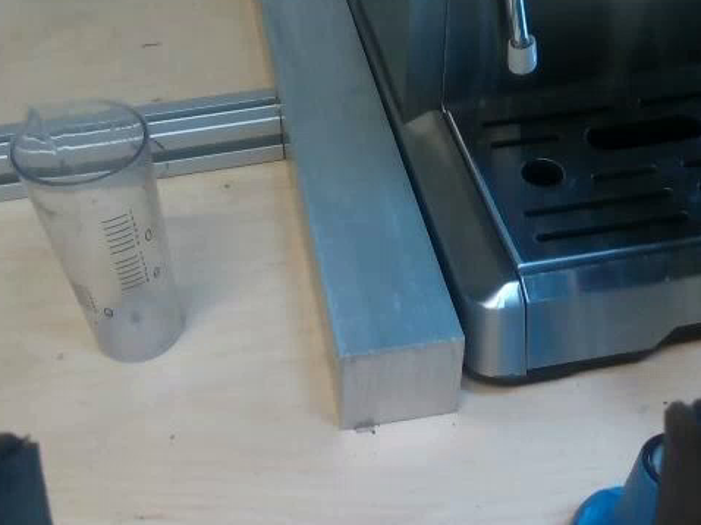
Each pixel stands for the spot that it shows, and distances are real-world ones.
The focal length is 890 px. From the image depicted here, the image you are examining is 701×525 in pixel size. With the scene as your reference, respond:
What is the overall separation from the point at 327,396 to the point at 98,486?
102 millimetres

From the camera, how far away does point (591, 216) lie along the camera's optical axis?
0.379 m

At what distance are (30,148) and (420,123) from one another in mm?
182

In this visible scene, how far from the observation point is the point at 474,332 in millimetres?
361

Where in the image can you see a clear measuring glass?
[112,239]

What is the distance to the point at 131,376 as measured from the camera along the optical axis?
396mm

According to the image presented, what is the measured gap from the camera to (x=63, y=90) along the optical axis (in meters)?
0.549

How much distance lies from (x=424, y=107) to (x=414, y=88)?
0.012m

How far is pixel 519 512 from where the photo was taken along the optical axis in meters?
0.346

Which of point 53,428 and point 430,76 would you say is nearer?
point 53,428

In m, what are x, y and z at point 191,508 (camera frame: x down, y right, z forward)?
(0.098, -0.063, 0.350)

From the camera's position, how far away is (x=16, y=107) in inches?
21.14

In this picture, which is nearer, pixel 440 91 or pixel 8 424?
pixel 8 424

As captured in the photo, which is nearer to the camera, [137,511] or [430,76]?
[137,511]

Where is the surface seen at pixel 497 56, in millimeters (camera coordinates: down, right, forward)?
(-97, 69, 424)

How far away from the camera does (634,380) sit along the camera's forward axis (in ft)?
1.268

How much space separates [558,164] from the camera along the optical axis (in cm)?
40.2

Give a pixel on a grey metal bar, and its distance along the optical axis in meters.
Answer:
(354, 203), 0.399 meters

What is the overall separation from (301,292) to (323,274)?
0.062m
